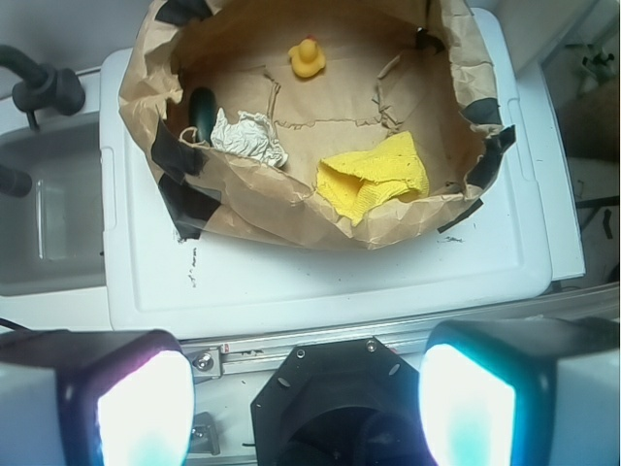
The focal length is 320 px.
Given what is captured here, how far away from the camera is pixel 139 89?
20.6 centimetres

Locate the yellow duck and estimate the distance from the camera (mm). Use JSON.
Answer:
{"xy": [306, 58], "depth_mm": 294}

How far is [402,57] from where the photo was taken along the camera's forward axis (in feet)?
0.976

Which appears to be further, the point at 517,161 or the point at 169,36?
the point at 517,161

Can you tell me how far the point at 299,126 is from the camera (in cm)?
30.5

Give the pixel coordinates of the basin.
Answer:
[68, 209]

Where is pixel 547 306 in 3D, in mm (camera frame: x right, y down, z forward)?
(253, 69, 303)

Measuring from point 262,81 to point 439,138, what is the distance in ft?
0.583

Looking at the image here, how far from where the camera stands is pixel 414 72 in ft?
0.966

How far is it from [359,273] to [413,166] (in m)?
0.110

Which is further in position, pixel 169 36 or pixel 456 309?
pixel 456 309

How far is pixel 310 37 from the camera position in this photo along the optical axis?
0.970 feet

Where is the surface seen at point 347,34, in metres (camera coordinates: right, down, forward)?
(0.051, -0.195, 0.298)

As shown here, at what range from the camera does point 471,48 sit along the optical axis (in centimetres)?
19.2

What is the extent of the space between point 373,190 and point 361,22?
0.550 ft

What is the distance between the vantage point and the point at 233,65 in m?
0.312

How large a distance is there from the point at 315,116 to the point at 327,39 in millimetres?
77

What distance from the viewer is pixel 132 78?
20.4cm

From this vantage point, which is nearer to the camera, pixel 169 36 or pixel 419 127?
pixel 169 36
